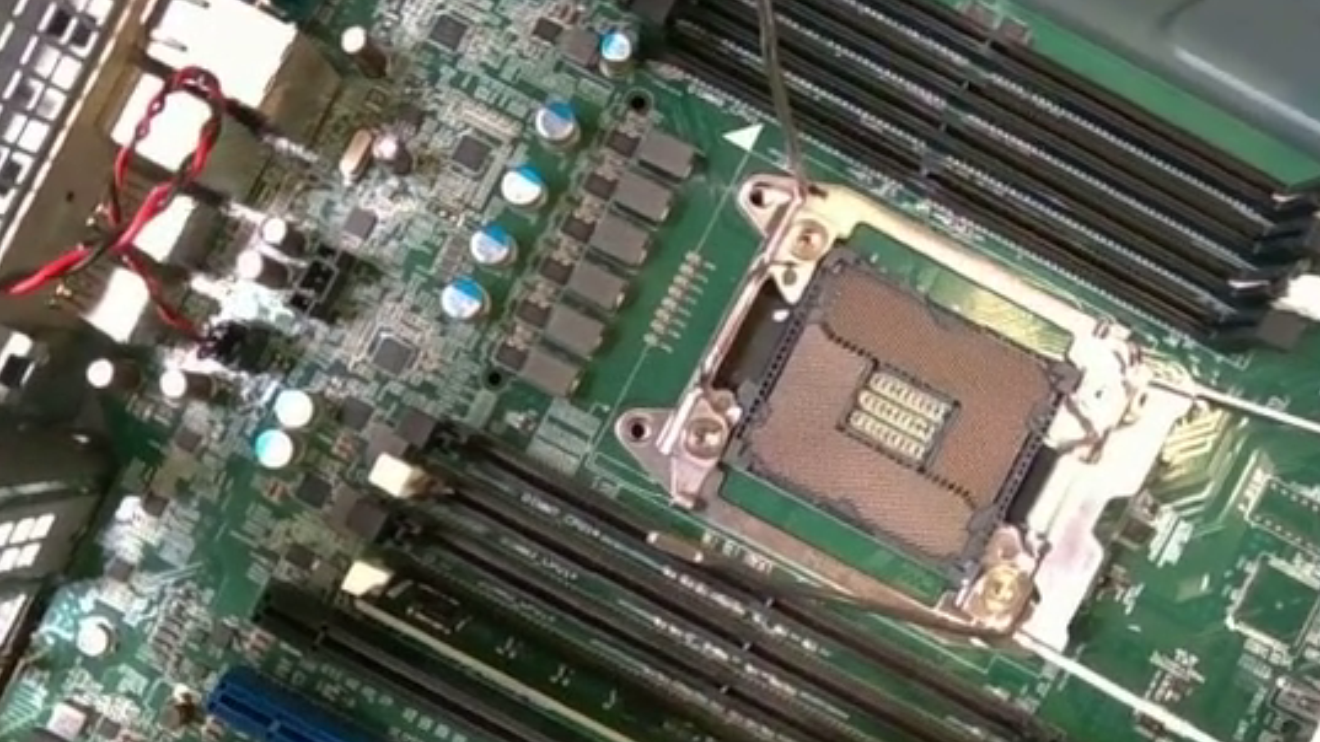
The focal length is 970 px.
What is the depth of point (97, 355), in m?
0.203
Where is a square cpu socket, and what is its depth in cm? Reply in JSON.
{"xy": [898, 416], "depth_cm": 20.7}
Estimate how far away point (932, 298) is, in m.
0.207
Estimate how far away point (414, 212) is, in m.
0.207
